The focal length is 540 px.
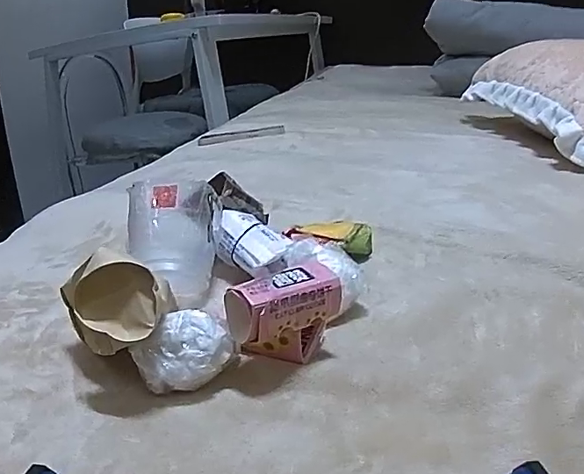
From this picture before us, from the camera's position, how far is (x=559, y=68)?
0.75 meters

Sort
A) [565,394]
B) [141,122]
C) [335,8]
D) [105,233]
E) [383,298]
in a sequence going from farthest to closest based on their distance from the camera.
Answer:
[335,8] → [141,122] → [105,233] → [383,298] → [565,394]

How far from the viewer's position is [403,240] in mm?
465

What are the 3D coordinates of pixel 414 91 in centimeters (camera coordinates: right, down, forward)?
(34.1, -41.4, 145.2)

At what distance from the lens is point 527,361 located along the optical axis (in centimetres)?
30.3

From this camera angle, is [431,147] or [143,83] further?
[143,83]

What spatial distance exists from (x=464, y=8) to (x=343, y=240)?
45.88 inches

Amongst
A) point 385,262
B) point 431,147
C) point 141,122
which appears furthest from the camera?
point 141,122

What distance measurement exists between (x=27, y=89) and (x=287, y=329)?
6.101 feet

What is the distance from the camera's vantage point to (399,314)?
1.182 ft

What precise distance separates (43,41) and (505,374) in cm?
203.6

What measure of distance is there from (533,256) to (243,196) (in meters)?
0.25

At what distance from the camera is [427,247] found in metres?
0.45

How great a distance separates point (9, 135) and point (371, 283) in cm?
172.5

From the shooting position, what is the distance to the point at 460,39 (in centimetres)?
133.7

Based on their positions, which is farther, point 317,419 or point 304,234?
point 304,234

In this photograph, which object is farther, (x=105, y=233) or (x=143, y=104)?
(x=143, y=104)

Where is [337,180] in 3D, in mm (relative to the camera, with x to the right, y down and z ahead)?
(53, -67, 632)

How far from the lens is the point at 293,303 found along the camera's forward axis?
0.29 m

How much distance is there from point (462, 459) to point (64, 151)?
1516 millimetres

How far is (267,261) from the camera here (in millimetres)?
382

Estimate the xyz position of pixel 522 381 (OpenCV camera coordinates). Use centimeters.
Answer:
(13.5, 8.0, 28.6)

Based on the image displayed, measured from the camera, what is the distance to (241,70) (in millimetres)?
2207
